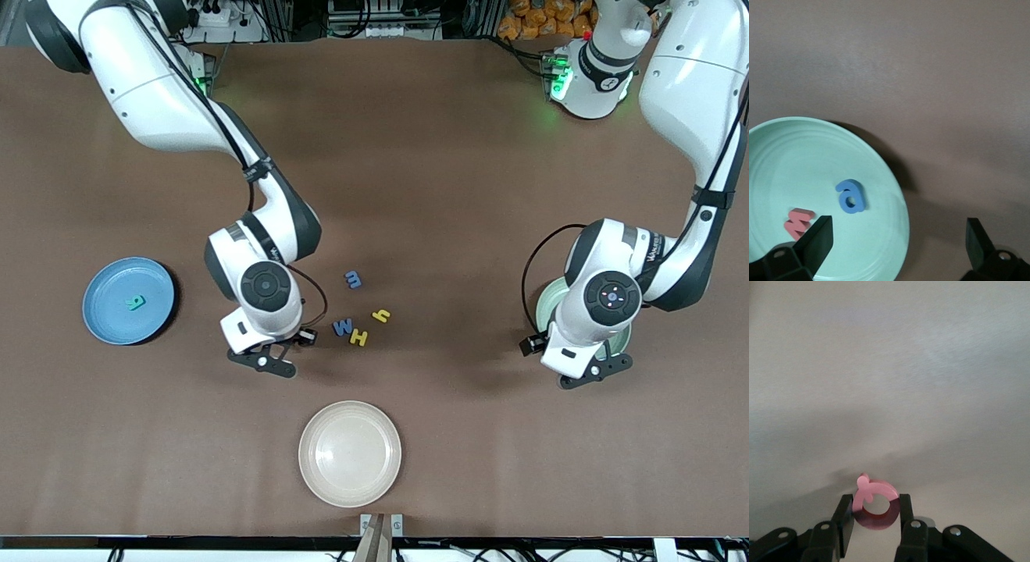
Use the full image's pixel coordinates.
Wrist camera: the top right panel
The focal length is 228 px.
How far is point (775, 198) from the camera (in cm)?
24.3
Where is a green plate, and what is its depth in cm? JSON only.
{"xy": [772, 158], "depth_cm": 23.4}
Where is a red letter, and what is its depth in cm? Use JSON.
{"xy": [799, 221], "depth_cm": 23.4}
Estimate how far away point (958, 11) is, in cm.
19.4
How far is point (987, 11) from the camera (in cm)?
19.1
